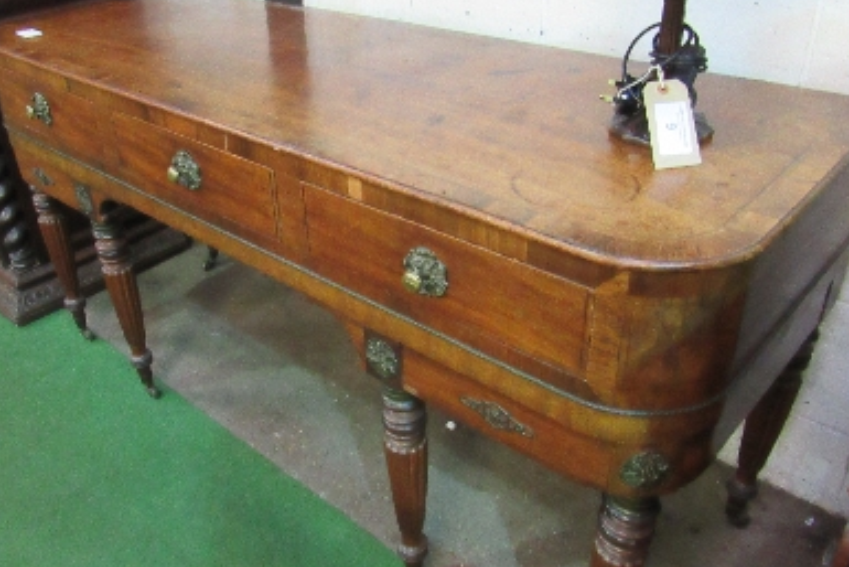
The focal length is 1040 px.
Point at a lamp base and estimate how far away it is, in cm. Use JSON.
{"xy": [640, 129], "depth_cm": 143.2}
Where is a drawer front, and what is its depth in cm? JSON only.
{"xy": [466, 294], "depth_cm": 136.0}
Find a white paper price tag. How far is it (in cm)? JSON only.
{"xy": [671, 124], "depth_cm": 134.1}
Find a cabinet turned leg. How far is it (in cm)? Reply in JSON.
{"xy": [409, 477], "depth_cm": 173.2}
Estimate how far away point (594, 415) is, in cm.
131.2
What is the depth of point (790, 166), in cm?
134.6
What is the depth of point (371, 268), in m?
1.47
